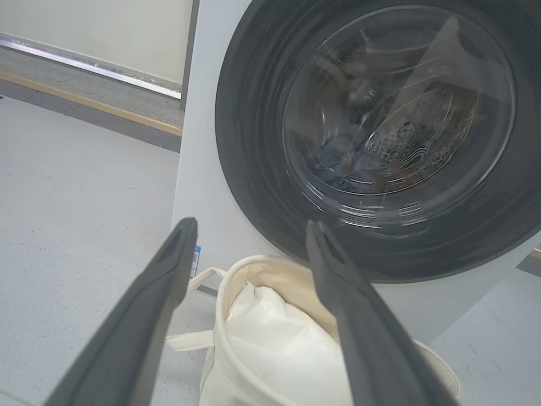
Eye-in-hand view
Operator: Which is farther out, pixel (456, 345) or pixel (243, 386)? Return JSON.
Robot: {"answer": "pixel (456, 345)"}
Operator: From this vantage point, how far off is pixel (257, 71) (meters)? Return JSON.
Robot: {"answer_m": 0.364}
Operator: Please give distance of pixel (243, 386) from pixel (456, 345). I need it in meters. Return JSON.
Robot: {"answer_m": 0.680}
Operator: For the log: distance between pixel (133, 238) and pixel (405, 269) (meters)? Return JSON.
Robot: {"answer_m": 0.681}
Operator: What's the z-distance of pixel (39, 387) from the camera (meters)? Return JSON.
Robot: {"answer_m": 0.440}
Operator: If I'm looking through this camera, how far away is pixel (133, 238) (meters)? Return JSON.
Robot: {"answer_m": 0.768}
